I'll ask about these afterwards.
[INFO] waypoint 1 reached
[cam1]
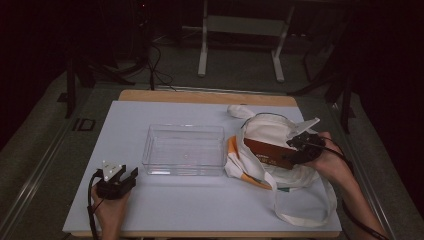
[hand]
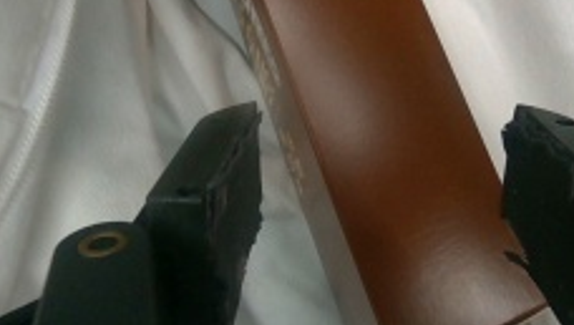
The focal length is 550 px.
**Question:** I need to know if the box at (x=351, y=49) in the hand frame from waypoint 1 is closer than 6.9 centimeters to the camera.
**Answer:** No

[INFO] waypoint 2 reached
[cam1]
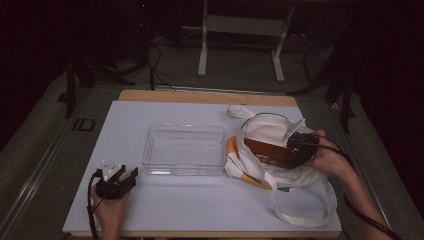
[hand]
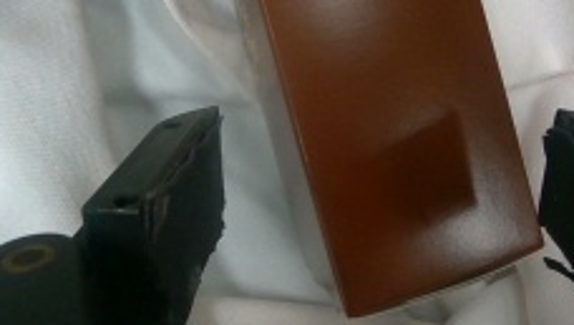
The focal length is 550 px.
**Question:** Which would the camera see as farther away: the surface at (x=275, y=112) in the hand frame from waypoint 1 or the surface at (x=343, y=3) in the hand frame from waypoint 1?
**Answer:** surface at (x=275, y=112) in the hand frame from waypoint 1

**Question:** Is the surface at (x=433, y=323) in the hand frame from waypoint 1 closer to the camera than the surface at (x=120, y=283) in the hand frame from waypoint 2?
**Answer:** No

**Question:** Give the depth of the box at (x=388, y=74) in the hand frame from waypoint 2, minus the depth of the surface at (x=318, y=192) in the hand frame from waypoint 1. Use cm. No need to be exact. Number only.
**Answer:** -5

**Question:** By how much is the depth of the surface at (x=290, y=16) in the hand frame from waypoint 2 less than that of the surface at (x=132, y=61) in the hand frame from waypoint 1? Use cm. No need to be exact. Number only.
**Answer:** 8

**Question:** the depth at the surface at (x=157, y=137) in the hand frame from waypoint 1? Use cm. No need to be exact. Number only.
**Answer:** 19

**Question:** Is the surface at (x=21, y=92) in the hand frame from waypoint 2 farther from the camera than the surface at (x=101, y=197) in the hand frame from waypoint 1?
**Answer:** No

